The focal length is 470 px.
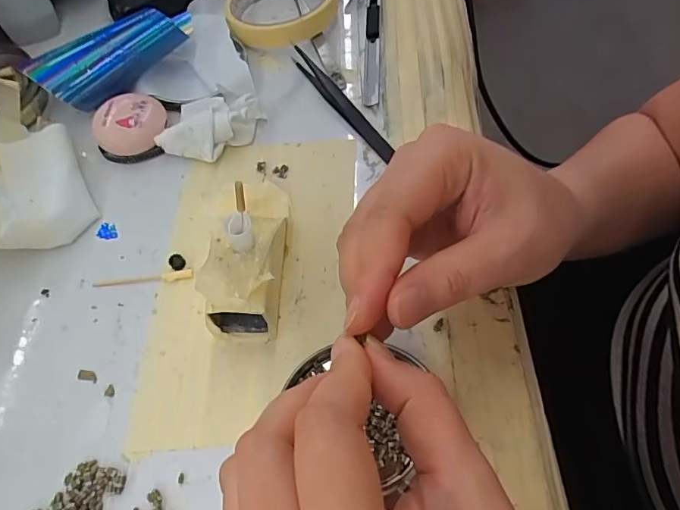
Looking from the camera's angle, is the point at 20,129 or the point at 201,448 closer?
the point at 201,448

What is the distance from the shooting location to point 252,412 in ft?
0.751

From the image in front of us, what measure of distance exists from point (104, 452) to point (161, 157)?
0.625 ft

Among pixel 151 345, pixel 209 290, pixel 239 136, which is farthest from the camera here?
pixel 239 136

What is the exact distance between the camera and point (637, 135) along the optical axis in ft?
1.079

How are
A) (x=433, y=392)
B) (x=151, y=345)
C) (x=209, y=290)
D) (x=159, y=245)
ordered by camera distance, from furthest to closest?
(x=159, y=245)
(x=151, y=345)
(x=209, y=290)
(x=433, y=392)

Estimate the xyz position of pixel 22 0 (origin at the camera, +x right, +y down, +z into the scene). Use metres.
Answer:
(-0.256, -0.204, 0.385)

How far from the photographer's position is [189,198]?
300 millimetres

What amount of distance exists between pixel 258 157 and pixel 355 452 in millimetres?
237

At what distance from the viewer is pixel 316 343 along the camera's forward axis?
247 millimetres

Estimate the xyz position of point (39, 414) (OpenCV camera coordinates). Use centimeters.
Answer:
(-15.4, 8.2, 23.2)

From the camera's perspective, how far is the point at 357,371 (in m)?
0.142

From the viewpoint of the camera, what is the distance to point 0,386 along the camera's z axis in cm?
24.0

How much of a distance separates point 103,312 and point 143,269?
33mm

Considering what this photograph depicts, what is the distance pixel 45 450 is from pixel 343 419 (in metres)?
0.185

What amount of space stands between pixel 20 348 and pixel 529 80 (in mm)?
1879

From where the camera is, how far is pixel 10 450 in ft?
0.734

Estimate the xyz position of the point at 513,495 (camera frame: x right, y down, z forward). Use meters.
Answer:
(0.075, 0.105, 0.204)

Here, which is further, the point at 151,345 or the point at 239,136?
the point at 239,136

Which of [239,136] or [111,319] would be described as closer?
[111,319]

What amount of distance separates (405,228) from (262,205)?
0.110m

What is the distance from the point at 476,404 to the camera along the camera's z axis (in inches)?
8.94

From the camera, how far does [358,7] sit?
402 millimetres
